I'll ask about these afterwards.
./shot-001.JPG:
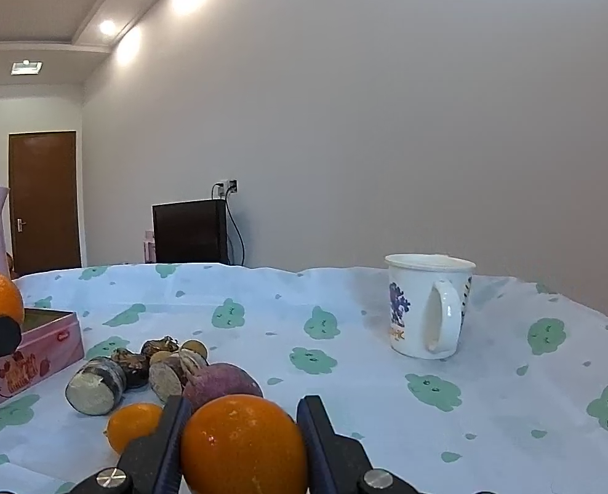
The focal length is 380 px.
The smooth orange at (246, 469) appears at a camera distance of 80 millimetres.
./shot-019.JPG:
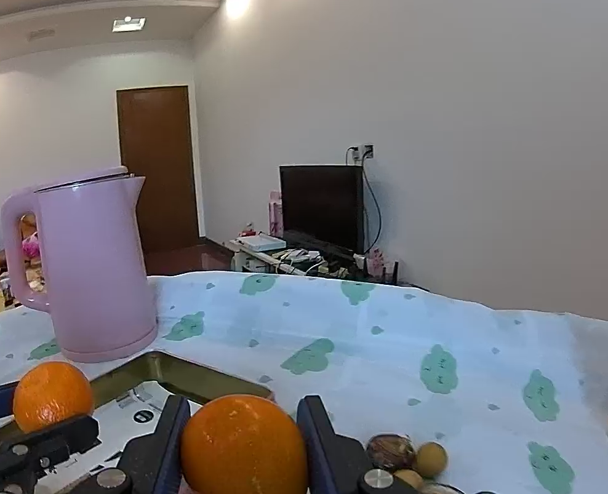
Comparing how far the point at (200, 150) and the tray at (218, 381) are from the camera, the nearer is the tray at (218, 381).
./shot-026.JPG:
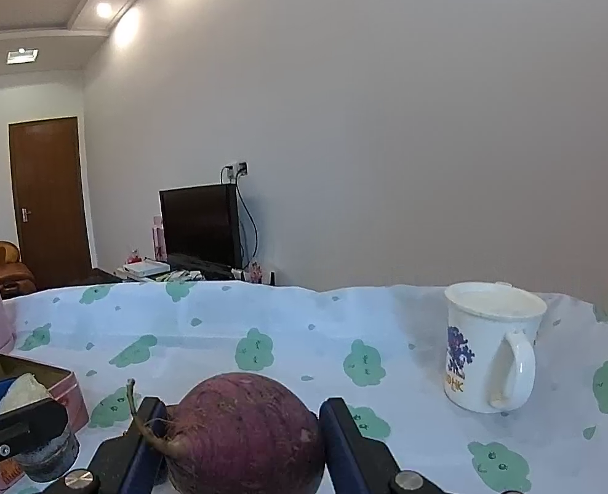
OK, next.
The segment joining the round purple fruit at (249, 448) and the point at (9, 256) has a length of 4080 millimetres.
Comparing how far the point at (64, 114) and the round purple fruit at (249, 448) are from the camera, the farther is the point at (64, 114).
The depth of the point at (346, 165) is 1521 millimetres.
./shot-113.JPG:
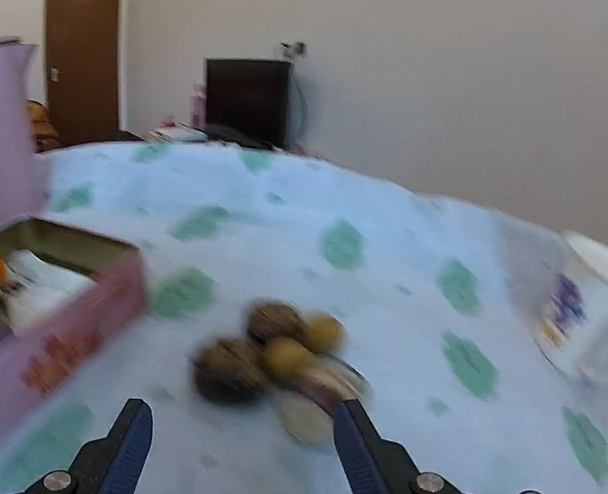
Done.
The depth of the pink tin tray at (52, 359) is 164 millimetres.
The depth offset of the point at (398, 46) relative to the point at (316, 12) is -245 millimetres.
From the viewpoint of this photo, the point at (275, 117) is 1768 millimetres away.
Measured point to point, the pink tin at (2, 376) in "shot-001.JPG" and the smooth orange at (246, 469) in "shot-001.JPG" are 277 millimetres apart.
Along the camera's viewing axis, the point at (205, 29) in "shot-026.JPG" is 2016 millimetres out.
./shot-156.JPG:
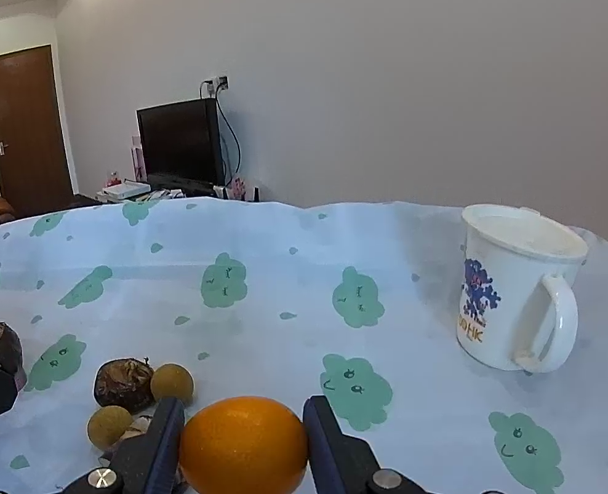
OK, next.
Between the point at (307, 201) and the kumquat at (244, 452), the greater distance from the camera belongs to the point at (307, 201).
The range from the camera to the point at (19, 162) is 3255 millimetres.
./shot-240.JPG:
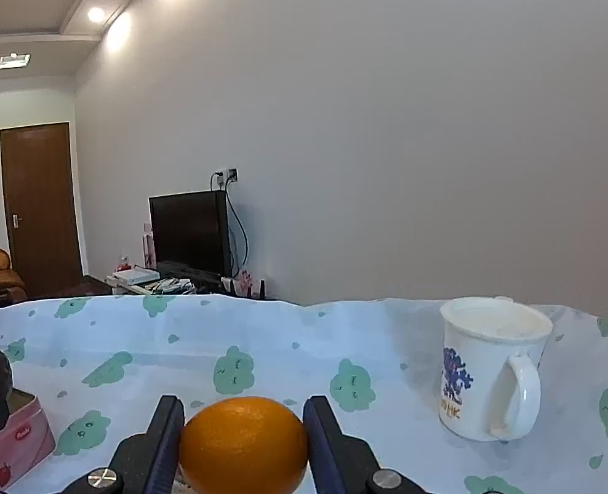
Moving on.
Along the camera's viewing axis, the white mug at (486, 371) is 242 millimetres out.
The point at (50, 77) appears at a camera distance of 3502 millimetres.
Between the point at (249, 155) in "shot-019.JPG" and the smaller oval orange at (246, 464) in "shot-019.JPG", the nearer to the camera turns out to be the smaller oval orange at (246, 464) in "shot-019.JPG".
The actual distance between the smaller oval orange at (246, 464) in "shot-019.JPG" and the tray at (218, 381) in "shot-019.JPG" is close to 237 millimetres.
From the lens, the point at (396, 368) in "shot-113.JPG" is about 232 millimetres away.
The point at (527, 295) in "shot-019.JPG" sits 1219 millimetres from the camera.
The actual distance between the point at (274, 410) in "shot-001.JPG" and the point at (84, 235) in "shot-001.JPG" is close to 4652 millimetres.
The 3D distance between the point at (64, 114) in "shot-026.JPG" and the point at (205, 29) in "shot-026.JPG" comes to 2784 millimetres.
